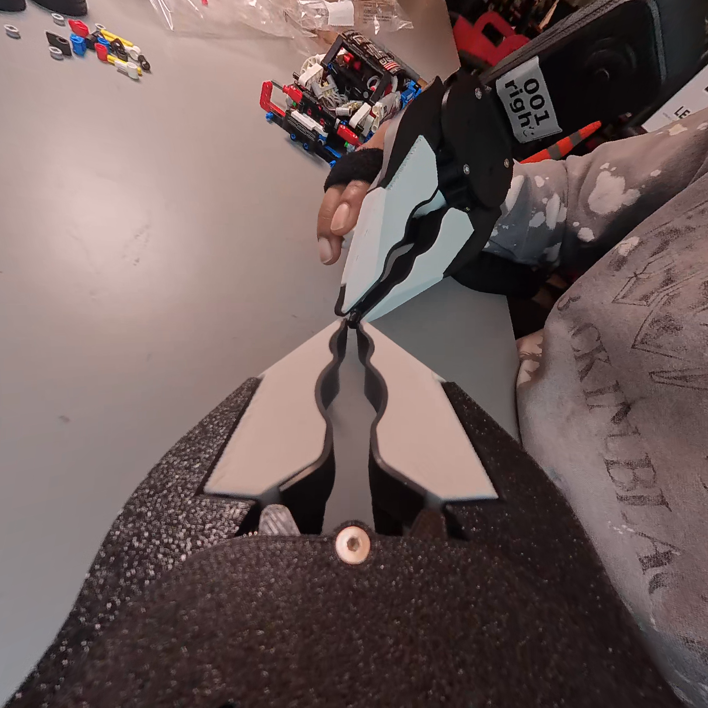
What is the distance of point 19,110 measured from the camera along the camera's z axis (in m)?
0.20

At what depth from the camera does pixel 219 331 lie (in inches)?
7.37

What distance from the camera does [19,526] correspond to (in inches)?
4.56

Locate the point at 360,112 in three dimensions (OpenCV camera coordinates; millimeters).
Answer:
(7, -269, 330)

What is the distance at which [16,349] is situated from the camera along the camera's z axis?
140 mm

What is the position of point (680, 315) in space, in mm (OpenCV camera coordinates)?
(228, -27, 208)

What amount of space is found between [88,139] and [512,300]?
452 mm

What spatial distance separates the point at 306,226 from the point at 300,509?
9.81 inches

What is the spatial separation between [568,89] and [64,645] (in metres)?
0.25

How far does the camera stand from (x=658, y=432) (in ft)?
0.65

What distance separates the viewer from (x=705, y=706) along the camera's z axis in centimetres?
15.9

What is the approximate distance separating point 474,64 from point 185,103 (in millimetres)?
885

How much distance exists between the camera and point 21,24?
232mm

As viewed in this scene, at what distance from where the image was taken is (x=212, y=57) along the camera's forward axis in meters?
0.33

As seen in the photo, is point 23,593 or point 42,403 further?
point 42,403

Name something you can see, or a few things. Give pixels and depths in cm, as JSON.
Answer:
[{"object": "grey table", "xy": [115, 268], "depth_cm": 17.7}, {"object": "brick-built model", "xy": [337, 99], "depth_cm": 33.7}]

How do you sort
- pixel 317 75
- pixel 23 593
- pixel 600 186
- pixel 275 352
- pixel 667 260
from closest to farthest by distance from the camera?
pixel 23 593 < pixel 275 352 < pixel 667 260 < pixel 600 186 < pixel 317 75

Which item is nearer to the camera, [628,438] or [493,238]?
[628,438]
